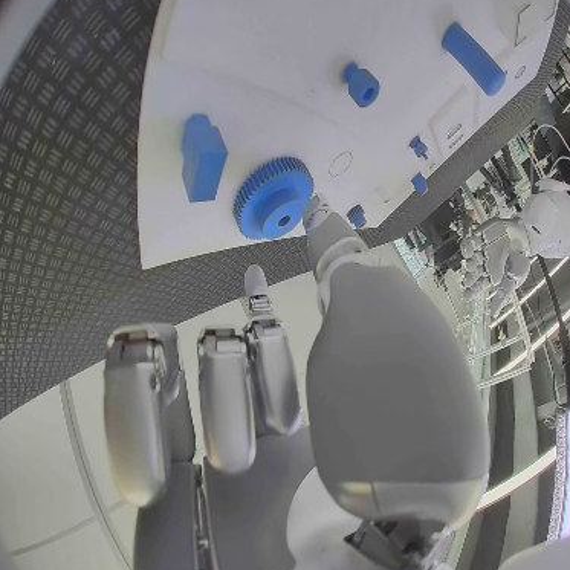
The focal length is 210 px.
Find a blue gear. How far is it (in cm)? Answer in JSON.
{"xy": [271, 200], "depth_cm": 12.6}
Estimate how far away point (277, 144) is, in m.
0.108
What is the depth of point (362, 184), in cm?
21.0
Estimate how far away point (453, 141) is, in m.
0.203
